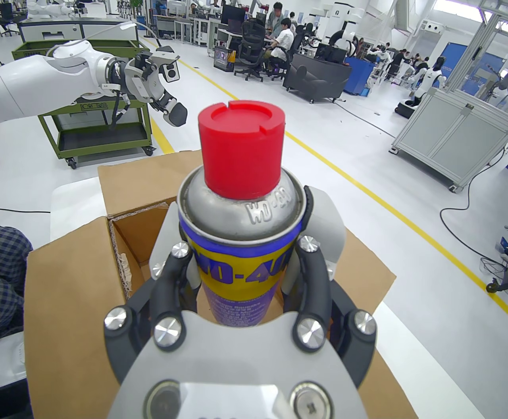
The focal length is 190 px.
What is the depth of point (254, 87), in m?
3.441
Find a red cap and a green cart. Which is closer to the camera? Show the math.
Red cap: pixel (242, 151), depth ≈ 6.3 cm
Green cart: pixel (99, 131), depth ≈ 143.1 cm
Depths: 6.3 < 143.1
Closer to the camera: red cap
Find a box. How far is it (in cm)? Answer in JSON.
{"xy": [72, 277], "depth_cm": 22.1}
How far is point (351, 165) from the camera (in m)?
2.034
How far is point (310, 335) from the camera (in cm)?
5.5
